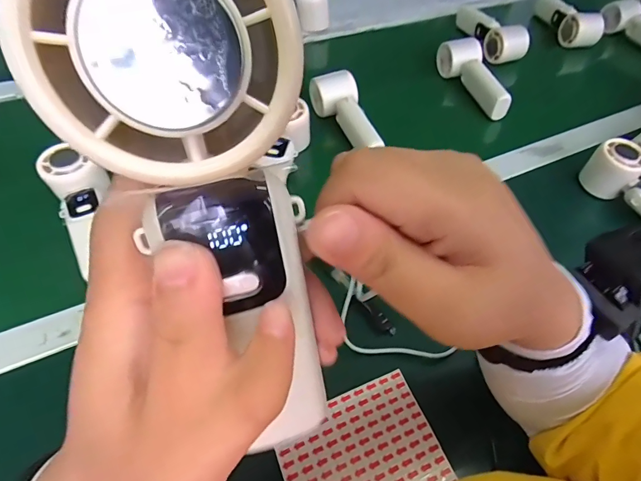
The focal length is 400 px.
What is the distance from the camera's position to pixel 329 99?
21.73 inches

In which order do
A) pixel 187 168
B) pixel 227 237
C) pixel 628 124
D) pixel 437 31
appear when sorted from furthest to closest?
pixel 437 31 → pixel 628 124 → pixel 227 237 → pixel 187 168

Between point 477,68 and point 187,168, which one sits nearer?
point 187,168

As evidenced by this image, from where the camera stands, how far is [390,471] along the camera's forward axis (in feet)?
1.006

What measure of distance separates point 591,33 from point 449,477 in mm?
814

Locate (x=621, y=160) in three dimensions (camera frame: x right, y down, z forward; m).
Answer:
(0.346, -0.092, 0.436)

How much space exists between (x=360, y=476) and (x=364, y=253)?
252 millimetres

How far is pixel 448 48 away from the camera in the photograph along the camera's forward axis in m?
0.633

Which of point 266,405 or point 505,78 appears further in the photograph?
point 505,78

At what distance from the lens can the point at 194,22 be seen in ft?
0.259

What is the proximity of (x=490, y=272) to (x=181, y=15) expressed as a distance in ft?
0.346

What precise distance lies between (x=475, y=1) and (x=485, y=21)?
0.143 metres

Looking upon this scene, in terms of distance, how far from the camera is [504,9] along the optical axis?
3.168 ft

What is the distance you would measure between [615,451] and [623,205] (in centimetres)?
35.9

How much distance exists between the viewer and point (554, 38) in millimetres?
801

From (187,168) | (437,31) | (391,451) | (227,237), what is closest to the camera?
(187,168)

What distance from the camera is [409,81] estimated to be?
1140 mm

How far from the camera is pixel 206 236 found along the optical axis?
4.52 inches

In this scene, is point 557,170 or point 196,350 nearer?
point 196,350

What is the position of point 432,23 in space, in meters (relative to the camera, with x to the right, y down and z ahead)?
(0.285, -0.551, 1.000)

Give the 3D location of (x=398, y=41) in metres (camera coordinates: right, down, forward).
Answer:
(0.222, -0.564, 1.123)

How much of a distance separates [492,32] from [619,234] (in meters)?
0.645

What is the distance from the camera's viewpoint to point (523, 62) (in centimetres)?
84.7
